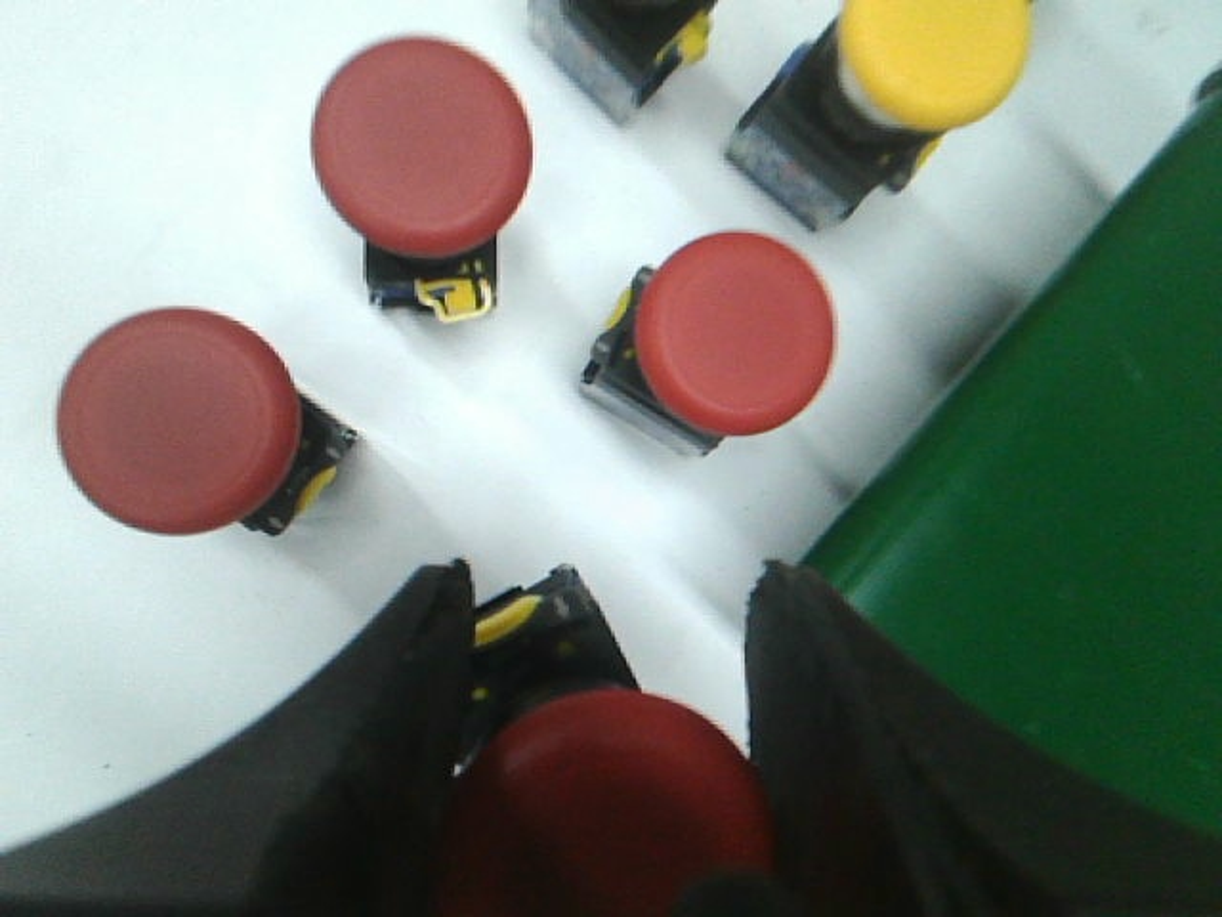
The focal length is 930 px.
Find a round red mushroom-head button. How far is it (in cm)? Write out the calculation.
Position in the image: (180, 405)
Opposite edges: (179, 308), (179, 532)
Size in pixels = 532 - 308 = 224 px
Physical size ≈ 3.7 cm
Depth = focal length · physical size / size in pixels = 930 · 3.7 / 224 = 15.4 cm
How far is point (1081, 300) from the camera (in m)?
0.192
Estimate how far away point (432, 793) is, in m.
0.104
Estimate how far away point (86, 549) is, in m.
0.222
